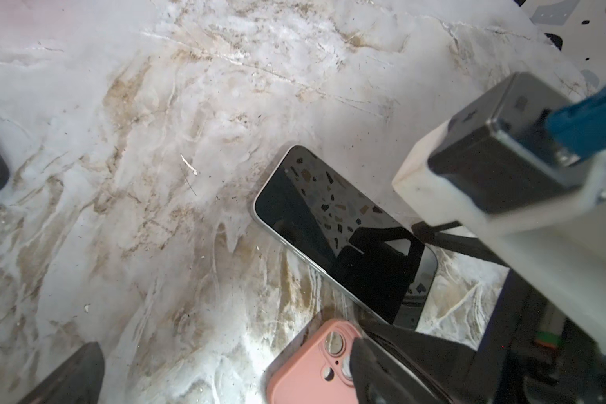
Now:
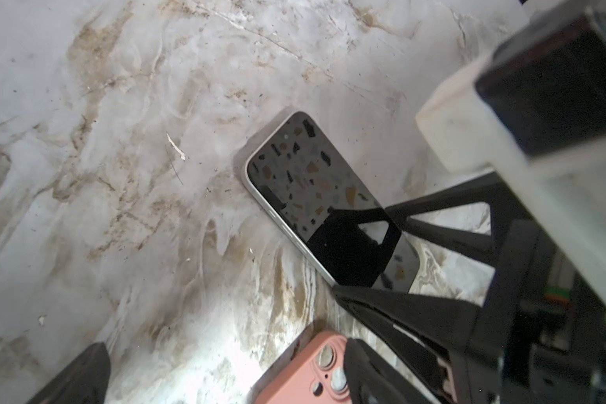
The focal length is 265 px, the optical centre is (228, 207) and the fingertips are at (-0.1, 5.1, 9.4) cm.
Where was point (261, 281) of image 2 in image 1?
[268, 275]
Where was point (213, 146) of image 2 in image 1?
[220, 162]
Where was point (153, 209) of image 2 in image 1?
[172, 216]
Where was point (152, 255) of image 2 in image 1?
[172, 254]
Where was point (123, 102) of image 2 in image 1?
[146, 133]
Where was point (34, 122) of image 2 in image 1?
[80, 155]
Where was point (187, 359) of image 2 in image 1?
[205, 343]
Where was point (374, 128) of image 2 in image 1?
[369, 133]
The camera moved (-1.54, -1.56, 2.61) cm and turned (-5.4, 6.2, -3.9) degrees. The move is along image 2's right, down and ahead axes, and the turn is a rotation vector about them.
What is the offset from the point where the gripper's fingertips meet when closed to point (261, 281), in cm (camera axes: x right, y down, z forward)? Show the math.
Match in image 1: (268, 275)
Lens distortion: small
With the camera's turn undone = (268, 275) rotated by (5.4, -6.2, 3.9) degrees = (235, 250)
Parallax in y = 250 - 281 = -31 px
Pixels from centre = 250 - 207 = 43 px
Depth = (focal length × move down - pixels from centre × move ahead) / parallax = (265 × (-1.56) - 43 × 2.61) / (-31) = (-413.4 - 112.23) / (-31) = -525.63 / (-31) = 17.0 cm
Right of the camera ≈ 2.1 cm
Down from the camera ≈ 4.4 cm
Offset = (right, down, depth) - fingertips = (2.1, 4.4, 17.0) - (-0.1, 5.1, 9.4) = (2.2, -0.7, 7.6) cm
Between the fingers? no
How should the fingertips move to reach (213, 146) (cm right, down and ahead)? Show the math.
Match in image 1: (220, 162)
Lens distortion: small
With the camera's turn undone = (220, 162) rotated by (5.4, -6.2, 3.9) degrees = (195, 134)
Parallax in x = 195 - 213 = -18 px
Pixels from centre = 195 - 228 = -33 px
Depth = (focal length × move right - pixels from centre × move ahead) / parallax = (265 × (-1.54) - (-33) × 2.61) / (-18) = (-408.1 - (-86.13)) / (-18) = -321.97 / (-18) = 17.9 cm
Right of the camera ≈ -1.0 cm
Down from the camera ≈ -3.9 cm
Offset = (right, down, depth) - fingertips = (-1.0, -3.9, 17.9) - (-0.1, 5.1, 9.4) = (-0.9, -9.0, 8.5) cm
Between the fingers? no
